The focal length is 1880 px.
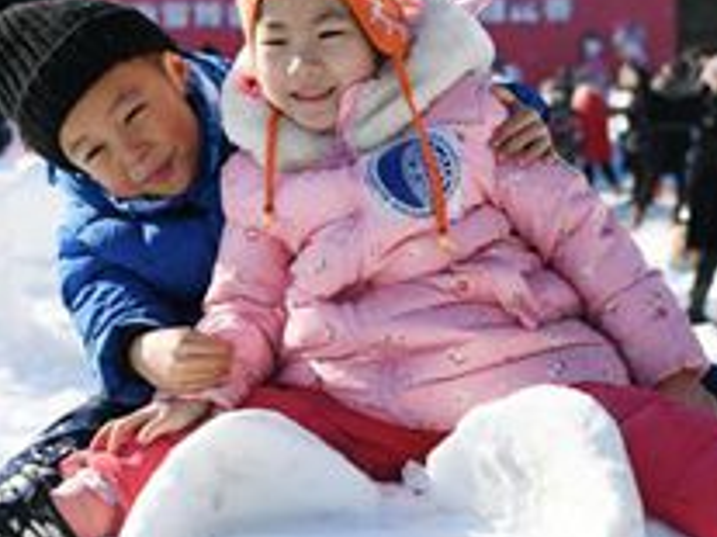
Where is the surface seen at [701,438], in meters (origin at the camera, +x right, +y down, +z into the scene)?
(0.43, 0.21, 2.33)

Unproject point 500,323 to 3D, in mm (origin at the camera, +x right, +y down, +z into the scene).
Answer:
(195, 76, 2579)

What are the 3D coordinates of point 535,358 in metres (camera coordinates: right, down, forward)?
(0.24, 0.12, 2.57)

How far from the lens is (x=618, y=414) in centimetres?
238

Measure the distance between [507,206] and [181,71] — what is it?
0.60 meters

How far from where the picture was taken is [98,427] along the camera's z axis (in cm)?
279

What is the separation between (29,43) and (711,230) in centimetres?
775

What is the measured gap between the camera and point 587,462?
86.1 inches

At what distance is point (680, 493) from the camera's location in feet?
7.55

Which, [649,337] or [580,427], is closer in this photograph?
[580,427]

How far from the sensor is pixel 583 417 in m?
2.22

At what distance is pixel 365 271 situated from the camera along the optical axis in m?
2.56

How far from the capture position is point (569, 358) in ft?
8.49

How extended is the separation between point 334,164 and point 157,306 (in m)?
0.40

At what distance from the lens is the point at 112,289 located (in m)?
2.81

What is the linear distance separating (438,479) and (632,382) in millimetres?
439

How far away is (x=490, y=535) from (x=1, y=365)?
771cm

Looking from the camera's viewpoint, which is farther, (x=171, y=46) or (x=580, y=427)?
(x=171, y=46)

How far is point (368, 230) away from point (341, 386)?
22cm

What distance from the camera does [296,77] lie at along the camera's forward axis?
2.53 meters
